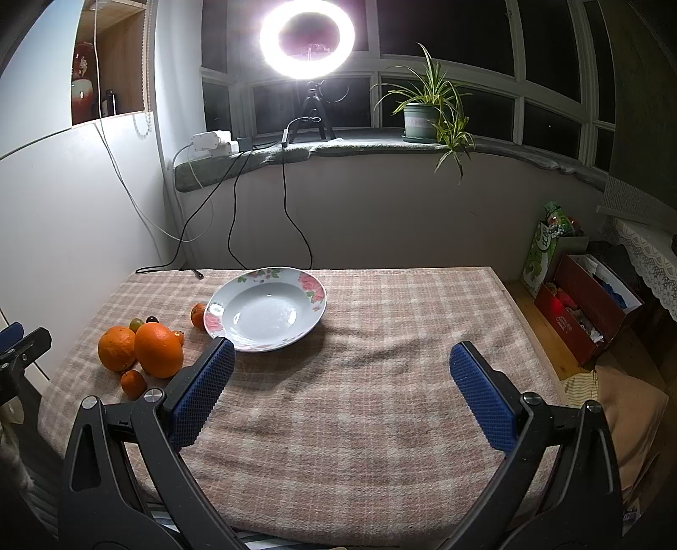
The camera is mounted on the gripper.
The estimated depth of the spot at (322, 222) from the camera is 717 mm.
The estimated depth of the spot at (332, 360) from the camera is 307 mm.
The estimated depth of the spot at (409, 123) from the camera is 634 mm.
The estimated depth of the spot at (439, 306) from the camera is 378 mm.
